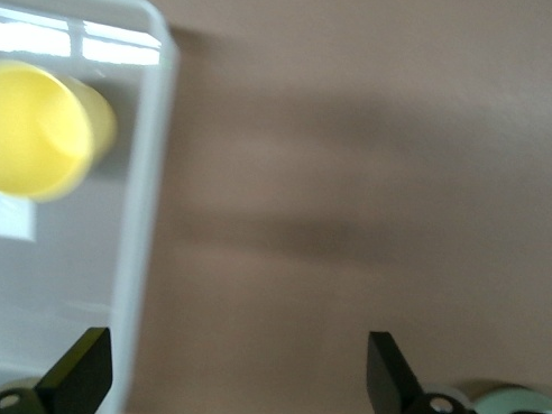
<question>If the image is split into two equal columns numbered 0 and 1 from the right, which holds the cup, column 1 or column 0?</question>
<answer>column 1</answer>
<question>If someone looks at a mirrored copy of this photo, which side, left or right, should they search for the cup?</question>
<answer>right</answer>
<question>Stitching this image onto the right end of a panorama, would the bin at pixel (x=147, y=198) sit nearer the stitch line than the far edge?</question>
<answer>yes</answer>
